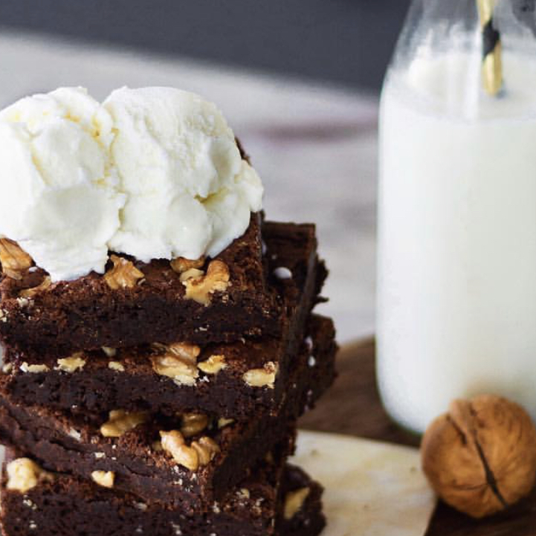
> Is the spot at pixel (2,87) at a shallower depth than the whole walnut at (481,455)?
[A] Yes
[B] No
B
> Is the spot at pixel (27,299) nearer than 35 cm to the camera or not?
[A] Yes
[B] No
B
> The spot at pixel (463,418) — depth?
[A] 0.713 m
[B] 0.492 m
A
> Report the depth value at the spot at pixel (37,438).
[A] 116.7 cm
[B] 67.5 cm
B
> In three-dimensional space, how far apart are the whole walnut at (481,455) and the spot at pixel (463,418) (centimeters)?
1.5 cm
